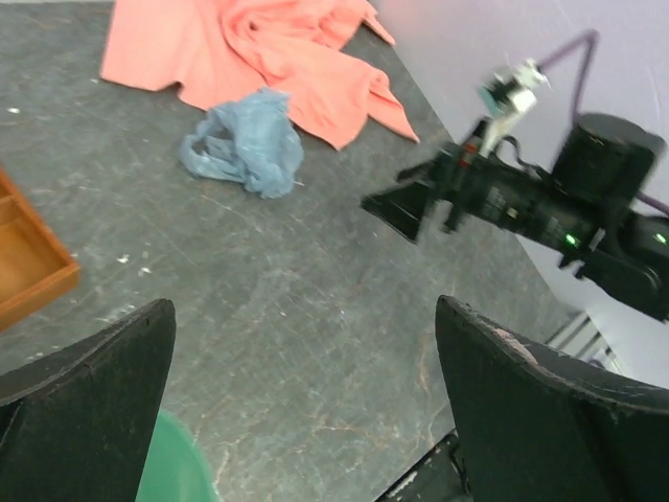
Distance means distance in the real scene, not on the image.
Measured point to point, pixel (420, 295) and pixel (385, 226) are 10.9 cm apart.
The 3D distance between pixel (465, 336) and pixel (12, 459) comes to 10.2 cm.
Along the camera's viewing axis, pixel (385, 226) is 65.1 cm out.
